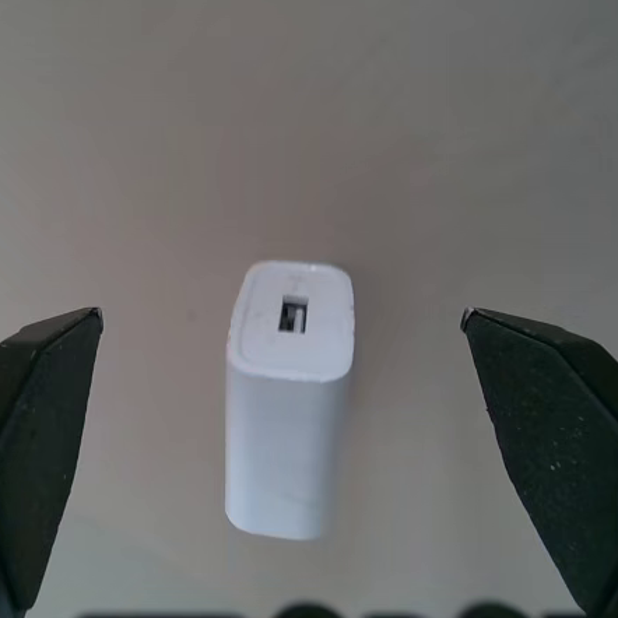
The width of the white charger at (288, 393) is 0.023 metres.
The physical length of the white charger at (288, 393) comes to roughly 0.060 metres.
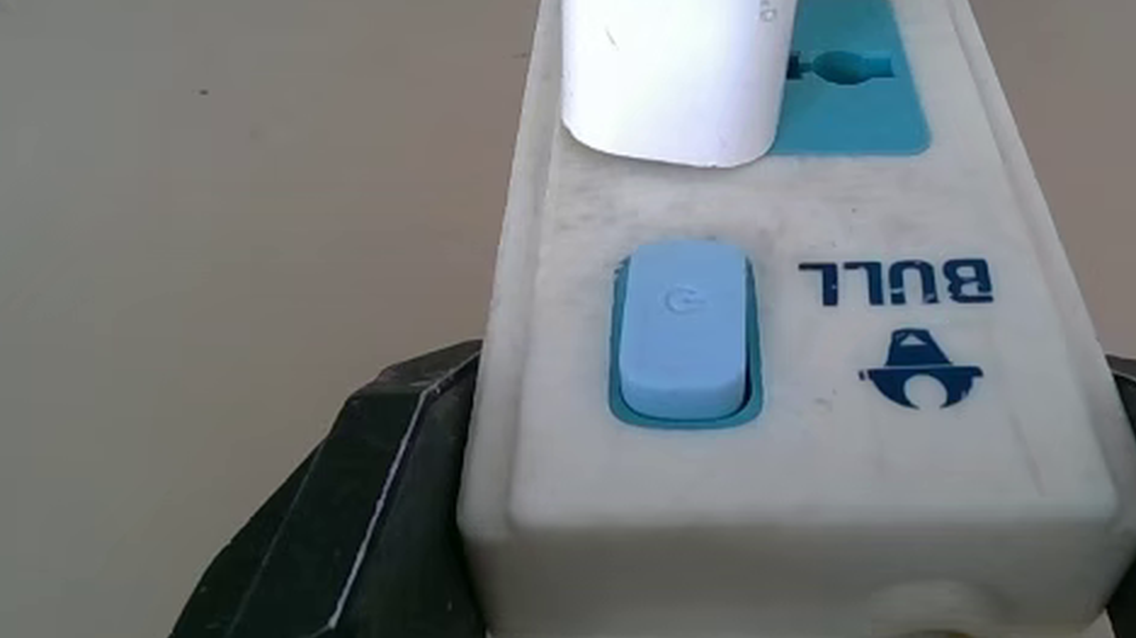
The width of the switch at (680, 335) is 0.012 metres.
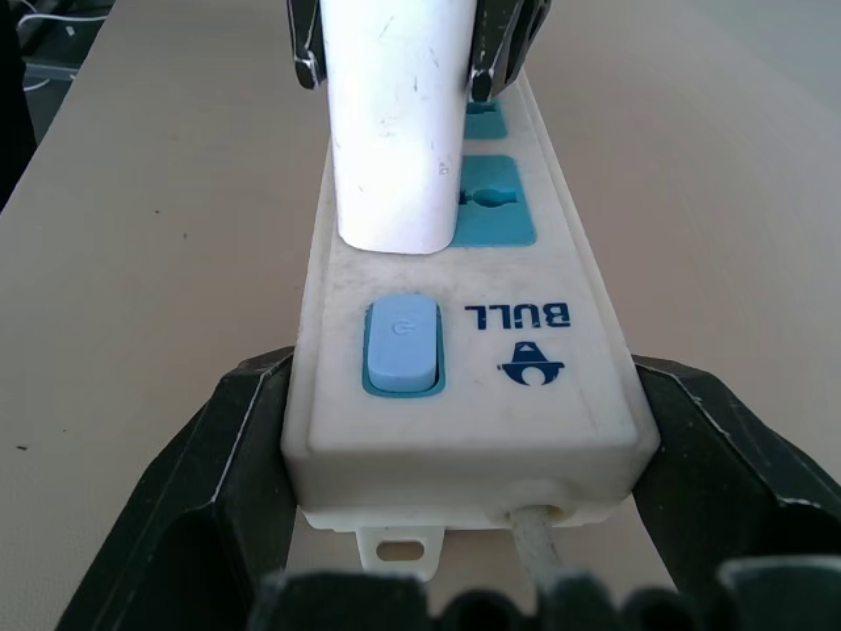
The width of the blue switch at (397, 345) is 0.012 metres.
